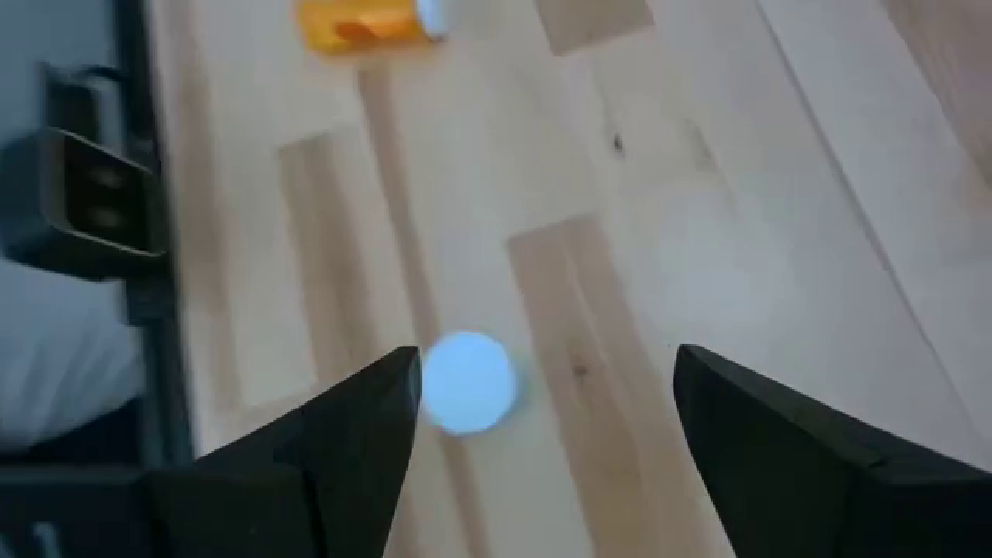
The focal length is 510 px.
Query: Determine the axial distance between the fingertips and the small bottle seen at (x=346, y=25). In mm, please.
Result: The gripper's remaining advance to be level with the small bottle seen at (x=346, y=25) is 159 mm.
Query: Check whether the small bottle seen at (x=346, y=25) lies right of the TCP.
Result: nope
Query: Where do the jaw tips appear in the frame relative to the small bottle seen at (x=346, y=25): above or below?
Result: The jaw tips appear below the small bottle seen at (x=346, y=25) in the frame.
